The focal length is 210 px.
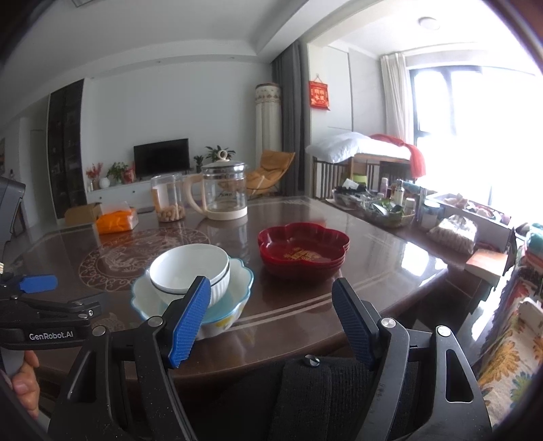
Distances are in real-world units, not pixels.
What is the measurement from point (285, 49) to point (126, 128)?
8.497ft

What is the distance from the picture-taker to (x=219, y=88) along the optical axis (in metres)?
2.636

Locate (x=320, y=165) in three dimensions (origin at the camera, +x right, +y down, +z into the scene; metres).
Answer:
(0.646, -0.740, 2.486)

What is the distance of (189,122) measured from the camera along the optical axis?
8.725 feet

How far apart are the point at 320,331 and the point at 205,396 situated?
169mm

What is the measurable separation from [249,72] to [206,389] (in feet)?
11.897

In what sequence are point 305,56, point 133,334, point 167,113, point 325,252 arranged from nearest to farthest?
point 133,334
point 325,252
point 305,56
point 167,113

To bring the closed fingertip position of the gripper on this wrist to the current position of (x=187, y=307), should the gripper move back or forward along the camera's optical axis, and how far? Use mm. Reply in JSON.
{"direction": "back", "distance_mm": 41}

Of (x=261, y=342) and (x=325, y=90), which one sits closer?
(x=261, y=342)

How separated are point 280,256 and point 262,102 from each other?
9.403 ft

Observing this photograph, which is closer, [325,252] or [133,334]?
[133,334]

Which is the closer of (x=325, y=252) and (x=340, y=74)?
(x=325, y=252)

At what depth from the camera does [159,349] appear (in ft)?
0.208

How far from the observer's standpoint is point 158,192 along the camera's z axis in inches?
24.11

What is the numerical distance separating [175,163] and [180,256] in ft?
9.487

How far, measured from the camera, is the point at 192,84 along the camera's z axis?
2481mm

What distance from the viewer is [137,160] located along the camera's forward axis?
2.513 meters

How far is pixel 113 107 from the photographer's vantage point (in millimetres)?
2145

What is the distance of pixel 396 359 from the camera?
0.053m

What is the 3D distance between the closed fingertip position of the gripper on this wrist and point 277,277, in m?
0.243

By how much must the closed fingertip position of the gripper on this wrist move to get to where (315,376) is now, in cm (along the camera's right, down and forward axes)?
(3.9, 9.5, 1.4)

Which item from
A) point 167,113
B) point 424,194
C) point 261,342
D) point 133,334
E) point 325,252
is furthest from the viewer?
point 167,113

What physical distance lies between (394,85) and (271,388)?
3.672 meters

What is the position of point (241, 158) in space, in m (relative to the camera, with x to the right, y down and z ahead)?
(-0.406, -1.009, 3.056)

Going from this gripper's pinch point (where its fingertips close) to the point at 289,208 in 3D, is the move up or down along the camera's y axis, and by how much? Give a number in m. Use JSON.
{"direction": "up", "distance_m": 0.098}

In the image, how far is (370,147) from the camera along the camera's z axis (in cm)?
192.4

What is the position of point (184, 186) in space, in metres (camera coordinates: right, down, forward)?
(-0.268, -0.121, 0.625)
